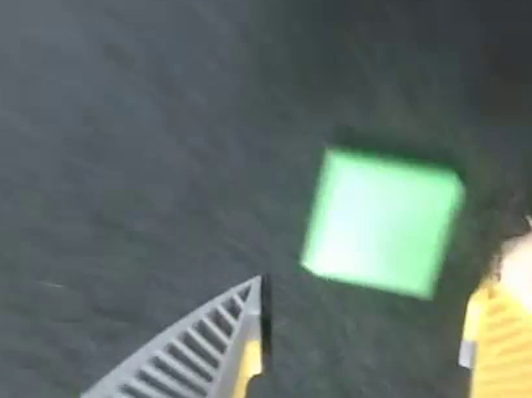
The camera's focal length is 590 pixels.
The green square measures 38 mm across.
